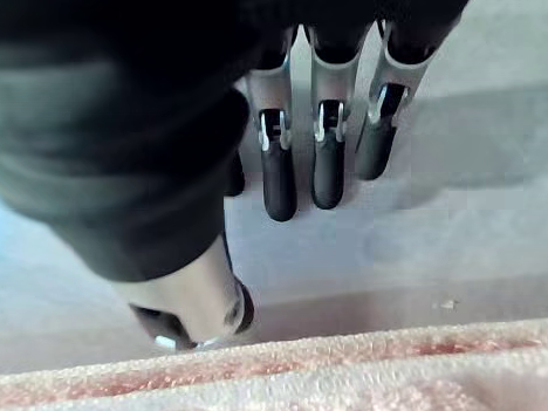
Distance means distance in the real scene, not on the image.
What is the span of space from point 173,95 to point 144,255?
3.0cm

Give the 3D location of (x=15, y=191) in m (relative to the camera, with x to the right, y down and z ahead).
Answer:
(-0.038, -0.002, 0.054)

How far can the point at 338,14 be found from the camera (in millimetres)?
70

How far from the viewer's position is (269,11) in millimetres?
64

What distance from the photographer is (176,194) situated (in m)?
0.057

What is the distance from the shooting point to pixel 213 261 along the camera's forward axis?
0.077m

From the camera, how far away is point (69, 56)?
0.042 meters

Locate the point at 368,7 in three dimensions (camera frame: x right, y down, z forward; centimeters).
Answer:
(1.9, -3.9, 7.0)

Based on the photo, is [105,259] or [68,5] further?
[105,259]

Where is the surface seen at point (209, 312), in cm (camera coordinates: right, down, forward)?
(-1.6, 2.6, 8.7)

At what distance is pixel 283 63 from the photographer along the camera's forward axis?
0.116 metres

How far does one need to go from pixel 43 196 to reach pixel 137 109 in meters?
0.020

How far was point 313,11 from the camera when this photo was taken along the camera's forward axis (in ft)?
0.224

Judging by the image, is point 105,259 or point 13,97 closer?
point 13,97

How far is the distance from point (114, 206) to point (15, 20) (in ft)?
0.084

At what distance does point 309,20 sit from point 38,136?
0.052m

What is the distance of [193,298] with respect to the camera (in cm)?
8.0

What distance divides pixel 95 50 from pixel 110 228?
2.7 cm

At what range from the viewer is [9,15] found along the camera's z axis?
3.8 cm
